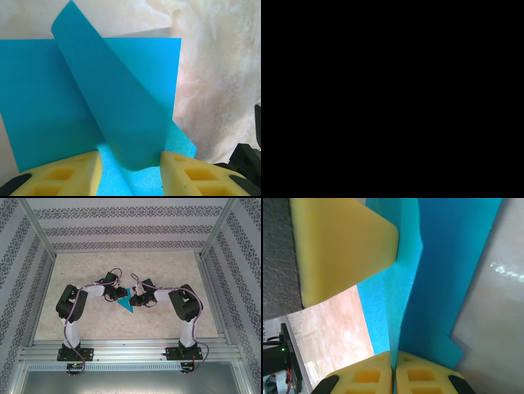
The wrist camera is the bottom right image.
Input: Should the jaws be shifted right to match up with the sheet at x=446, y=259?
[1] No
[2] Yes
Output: 2
